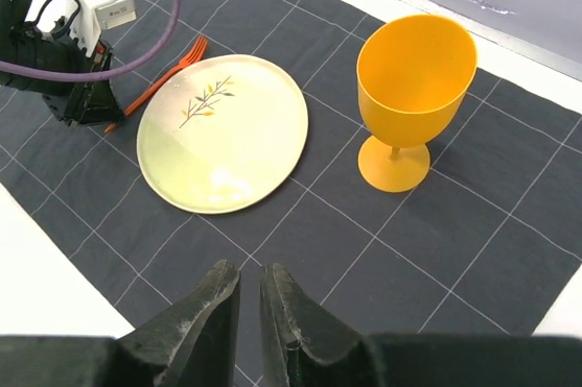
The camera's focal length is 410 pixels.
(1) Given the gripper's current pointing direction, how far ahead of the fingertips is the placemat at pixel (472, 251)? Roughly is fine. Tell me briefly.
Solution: About 6 inches along the axis.
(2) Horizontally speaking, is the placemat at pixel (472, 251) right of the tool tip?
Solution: yep
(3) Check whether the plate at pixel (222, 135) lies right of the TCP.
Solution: nope
